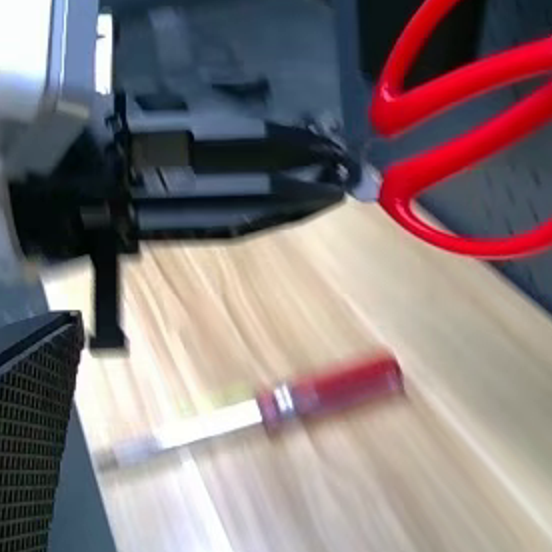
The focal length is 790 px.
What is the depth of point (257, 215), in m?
0.252
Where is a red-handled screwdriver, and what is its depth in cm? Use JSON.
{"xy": [323, 393], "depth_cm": 44.3}
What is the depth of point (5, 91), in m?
0.175
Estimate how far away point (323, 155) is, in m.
0.262
